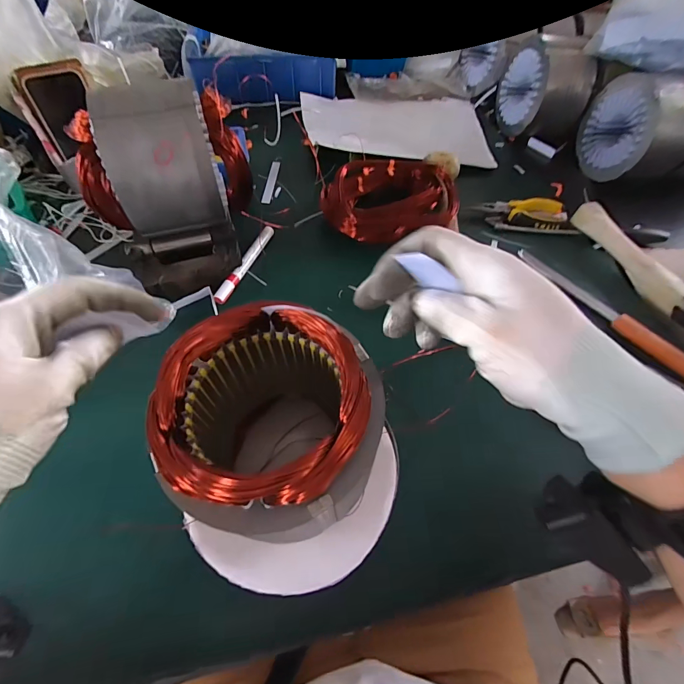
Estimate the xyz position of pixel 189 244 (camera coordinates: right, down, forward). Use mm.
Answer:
(-200, -128, 486)

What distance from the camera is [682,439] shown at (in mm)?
166

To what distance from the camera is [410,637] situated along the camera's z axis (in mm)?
476

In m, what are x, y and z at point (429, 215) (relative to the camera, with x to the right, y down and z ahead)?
(0.133, -0.193, 0.565)

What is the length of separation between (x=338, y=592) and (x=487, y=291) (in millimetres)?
508

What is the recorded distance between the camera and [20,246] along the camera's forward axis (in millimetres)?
299

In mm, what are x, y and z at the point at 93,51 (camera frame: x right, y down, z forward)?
(-385, -448, 571)

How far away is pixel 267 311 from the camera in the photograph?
26.1 cm

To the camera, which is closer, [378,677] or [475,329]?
[475,329]

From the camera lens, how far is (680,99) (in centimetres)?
53.9

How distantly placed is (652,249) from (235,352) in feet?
2.157

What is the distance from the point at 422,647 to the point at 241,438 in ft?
1.198

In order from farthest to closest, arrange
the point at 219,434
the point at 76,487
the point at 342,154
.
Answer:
the point at 342,154 → the point at 76,487 → the point at 219,434

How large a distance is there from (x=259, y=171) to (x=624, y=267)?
59.4cm

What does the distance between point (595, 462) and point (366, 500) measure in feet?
0.653

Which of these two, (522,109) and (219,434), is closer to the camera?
(219,434)

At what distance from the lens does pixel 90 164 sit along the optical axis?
375 millimetres

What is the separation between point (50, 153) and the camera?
0.550 metres

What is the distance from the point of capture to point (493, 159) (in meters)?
0.668

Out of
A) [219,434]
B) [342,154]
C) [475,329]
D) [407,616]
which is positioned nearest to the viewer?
[475,329]

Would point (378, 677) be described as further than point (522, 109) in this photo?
No

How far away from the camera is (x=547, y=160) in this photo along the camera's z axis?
716 mm

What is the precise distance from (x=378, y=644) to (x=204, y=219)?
0.586 m
